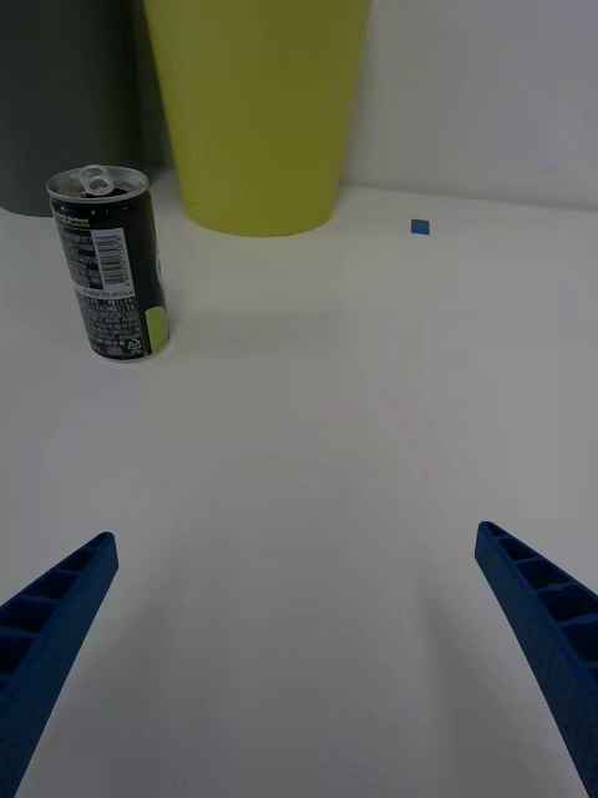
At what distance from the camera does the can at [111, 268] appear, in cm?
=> Approx. 26.5 cm.
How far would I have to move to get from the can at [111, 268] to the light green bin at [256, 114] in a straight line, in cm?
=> Approx. 21.1 cm.
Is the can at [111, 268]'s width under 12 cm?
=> Yes.
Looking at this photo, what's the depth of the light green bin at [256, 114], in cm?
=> Approx. 38.8 cm.
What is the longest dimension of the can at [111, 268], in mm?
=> Approx. 112 mm.
